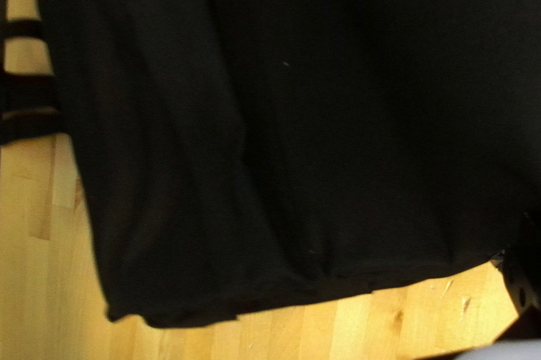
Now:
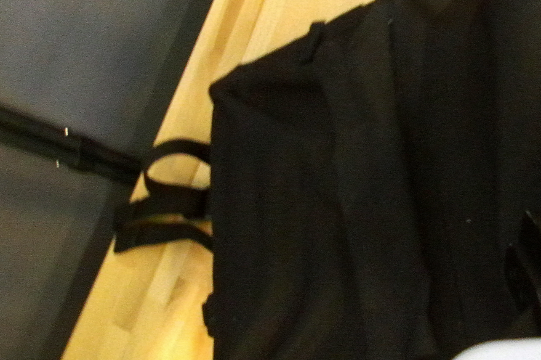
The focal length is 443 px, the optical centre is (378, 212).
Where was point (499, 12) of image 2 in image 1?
out of view
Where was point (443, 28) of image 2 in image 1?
out of view
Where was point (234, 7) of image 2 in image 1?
out of view
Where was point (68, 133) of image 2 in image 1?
out of view
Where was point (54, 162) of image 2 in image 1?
out of view
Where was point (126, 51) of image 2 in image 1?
out of view
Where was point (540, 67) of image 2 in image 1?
out of view
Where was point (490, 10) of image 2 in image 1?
out of view
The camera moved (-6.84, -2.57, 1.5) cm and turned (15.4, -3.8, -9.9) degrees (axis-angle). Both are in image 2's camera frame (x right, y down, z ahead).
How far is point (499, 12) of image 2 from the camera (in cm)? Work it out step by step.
Match in image 1: out of view, so can't triangulate
Depth by eye ≈ 21.0 cm
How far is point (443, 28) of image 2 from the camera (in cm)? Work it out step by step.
Match in image 1: out of view, so can't triangulate
Depth by eye ≈ 25.1 cm
